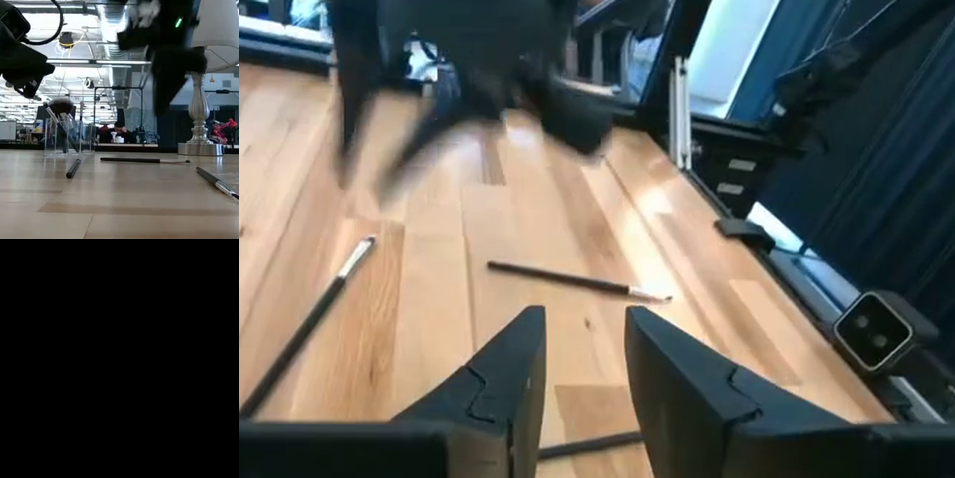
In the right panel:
[request] remaining TCP advance to the brush at 579,281?
[reply] About 22.0 cm.
